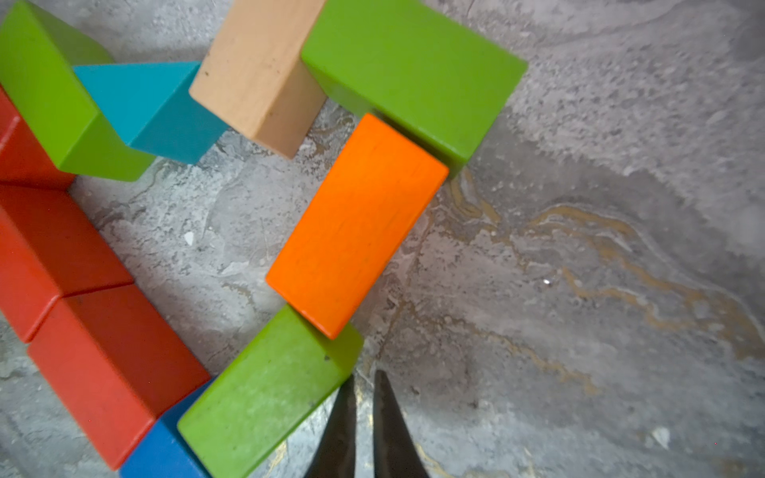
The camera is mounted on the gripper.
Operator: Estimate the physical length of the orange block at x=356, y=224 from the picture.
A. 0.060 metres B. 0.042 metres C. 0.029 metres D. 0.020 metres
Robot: A
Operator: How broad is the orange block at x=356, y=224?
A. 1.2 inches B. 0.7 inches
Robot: A
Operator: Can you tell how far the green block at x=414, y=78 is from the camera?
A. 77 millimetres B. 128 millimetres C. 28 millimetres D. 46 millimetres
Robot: A
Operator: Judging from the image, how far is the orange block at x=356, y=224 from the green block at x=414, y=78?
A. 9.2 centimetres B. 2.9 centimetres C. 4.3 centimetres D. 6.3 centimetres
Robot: C
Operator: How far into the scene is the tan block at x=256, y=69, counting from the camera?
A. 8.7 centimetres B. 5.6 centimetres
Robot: A
